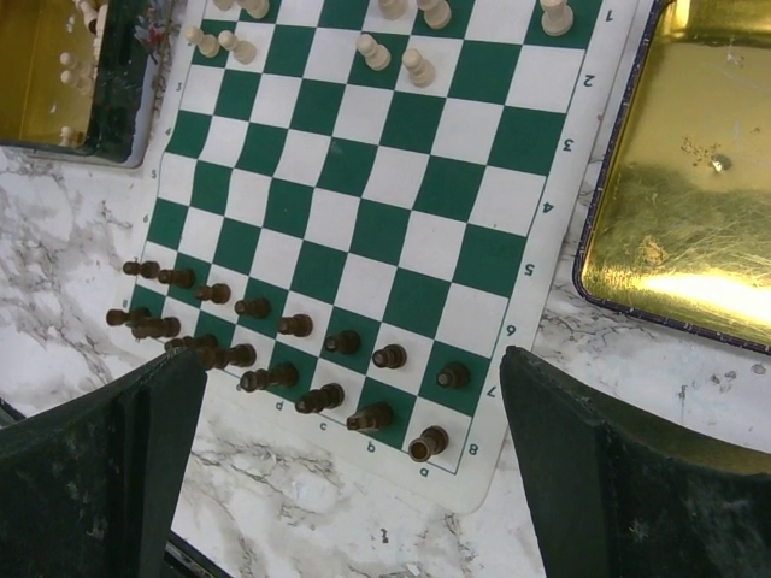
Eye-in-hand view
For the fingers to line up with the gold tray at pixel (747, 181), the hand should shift 19.4 centimeters right.
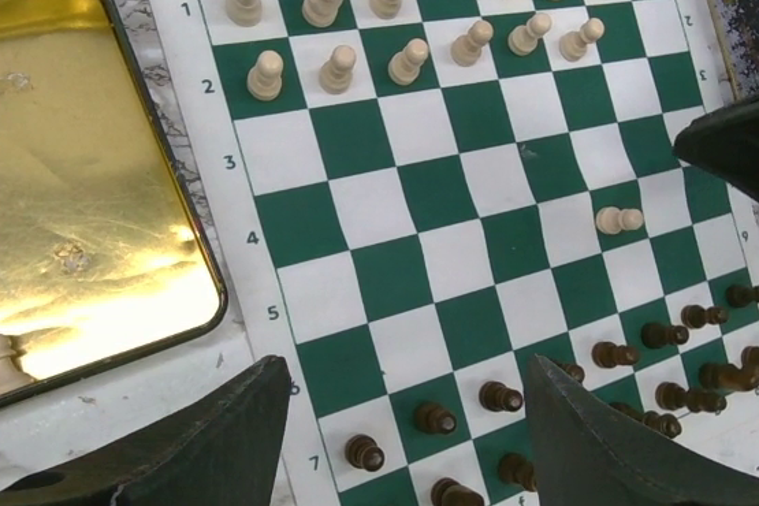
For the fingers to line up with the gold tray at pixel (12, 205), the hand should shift 16.6 centimeters left.
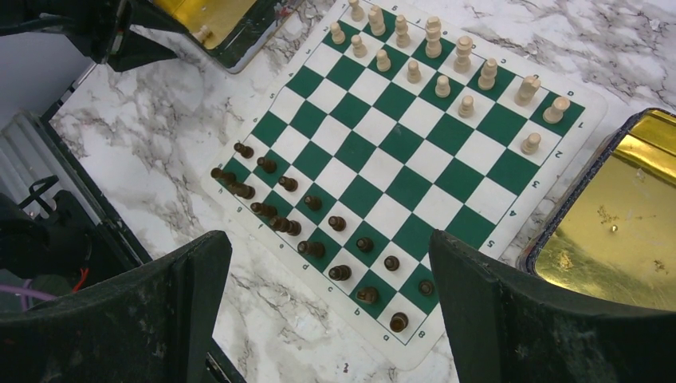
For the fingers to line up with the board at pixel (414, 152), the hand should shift 8.7 centimeters right.
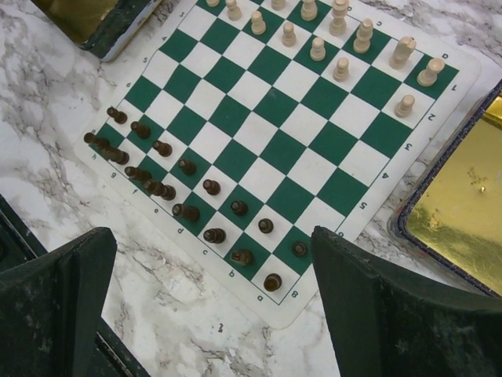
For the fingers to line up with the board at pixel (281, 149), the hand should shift 6.8 centimeters right.
